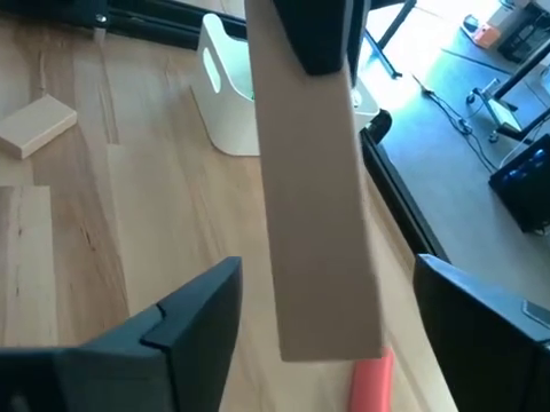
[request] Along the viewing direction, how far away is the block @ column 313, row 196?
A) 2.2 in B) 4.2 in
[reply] B
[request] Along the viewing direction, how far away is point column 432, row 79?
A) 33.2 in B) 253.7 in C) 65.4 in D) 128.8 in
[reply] D
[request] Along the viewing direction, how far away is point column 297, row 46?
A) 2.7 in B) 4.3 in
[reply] B
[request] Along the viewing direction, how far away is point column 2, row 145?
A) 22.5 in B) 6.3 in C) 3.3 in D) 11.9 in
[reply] D
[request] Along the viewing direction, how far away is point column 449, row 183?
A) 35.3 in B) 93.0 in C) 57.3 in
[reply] B
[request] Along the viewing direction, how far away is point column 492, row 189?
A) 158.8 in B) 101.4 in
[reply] B
